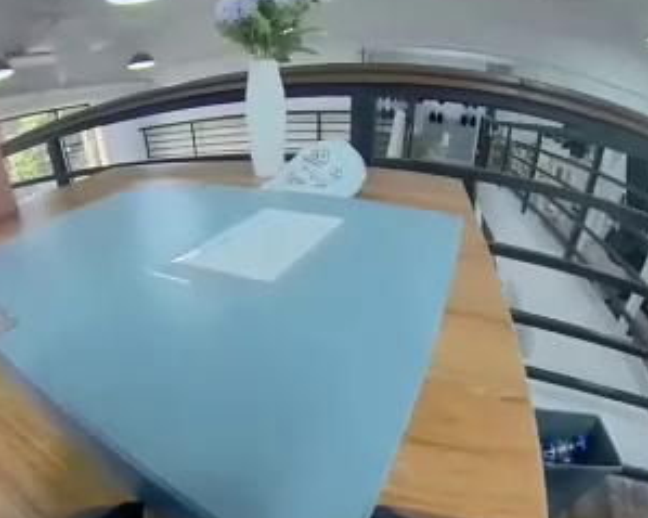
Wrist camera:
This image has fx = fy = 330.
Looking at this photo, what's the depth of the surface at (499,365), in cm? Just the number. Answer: 18.7
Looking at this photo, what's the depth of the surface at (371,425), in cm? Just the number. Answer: 8.7
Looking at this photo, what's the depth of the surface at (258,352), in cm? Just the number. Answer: 10.4
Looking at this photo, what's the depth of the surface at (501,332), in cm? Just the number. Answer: 21.8
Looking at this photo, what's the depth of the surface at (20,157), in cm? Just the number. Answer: 485.4
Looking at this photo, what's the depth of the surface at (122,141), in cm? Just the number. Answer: 698.9
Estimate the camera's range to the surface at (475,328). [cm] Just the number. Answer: 22.0
